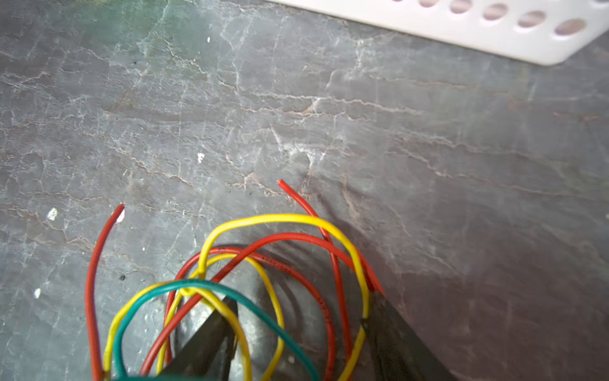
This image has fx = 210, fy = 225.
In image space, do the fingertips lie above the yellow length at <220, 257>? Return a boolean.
False.
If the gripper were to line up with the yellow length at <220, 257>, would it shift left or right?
Left.
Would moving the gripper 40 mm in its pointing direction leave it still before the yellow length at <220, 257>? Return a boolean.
False
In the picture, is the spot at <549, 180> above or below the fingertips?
Above.
